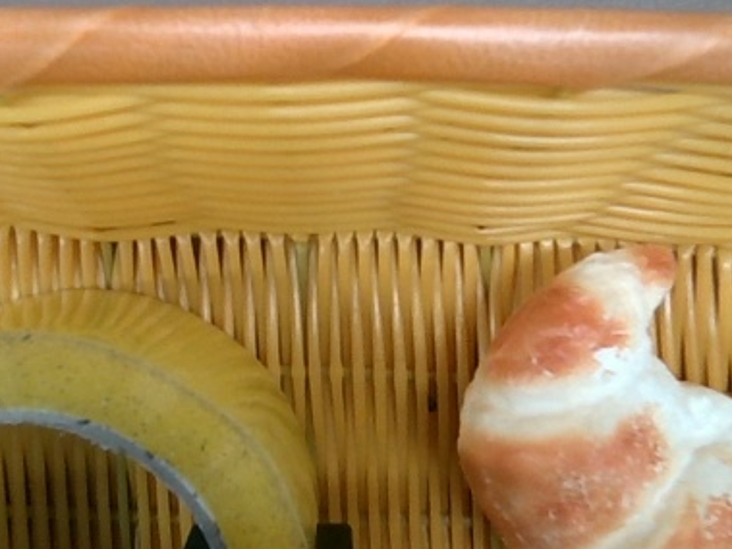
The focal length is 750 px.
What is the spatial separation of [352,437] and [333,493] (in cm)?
1.5

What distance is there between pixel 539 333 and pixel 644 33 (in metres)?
0.062

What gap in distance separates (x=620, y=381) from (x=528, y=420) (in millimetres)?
19

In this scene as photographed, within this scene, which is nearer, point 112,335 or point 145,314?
point 112,335

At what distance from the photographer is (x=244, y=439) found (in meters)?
0.132

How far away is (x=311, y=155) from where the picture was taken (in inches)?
5.39

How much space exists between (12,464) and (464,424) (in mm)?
113

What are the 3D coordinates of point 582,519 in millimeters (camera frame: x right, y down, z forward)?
(42, 48, 146)

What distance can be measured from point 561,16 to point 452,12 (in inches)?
0.62

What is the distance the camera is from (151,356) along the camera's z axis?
0.131 m

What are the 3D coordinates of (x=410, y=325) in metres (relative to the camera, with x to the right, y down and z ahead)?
(0.011, 0.013, 0.184)

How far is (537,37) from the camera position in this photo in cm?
11.1

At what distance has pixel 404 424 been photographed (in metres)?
0.185

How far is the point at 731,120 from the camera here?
0.129 metres

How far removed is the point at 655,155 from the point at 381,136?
0.169 ft

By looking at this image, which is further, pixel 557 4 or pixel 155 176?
pixel 557 4

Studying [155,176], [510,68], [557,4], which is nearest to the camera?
[510,68]

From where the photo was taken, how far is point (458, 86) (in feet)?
0.385

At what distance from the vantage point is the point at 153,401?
12.7 centimetres

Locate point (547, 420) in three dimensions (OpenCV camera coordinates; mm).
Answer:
(35, 29, 148)

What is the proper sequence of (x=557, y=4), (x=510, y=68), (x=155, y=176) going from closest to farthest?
(x=510, y=68) < (x=155, y=176) < (x=557, y=4)

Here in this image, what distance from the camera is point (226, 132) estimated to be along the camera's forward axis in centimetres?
12.8

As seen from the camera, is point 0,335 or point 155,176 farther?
point 155,176
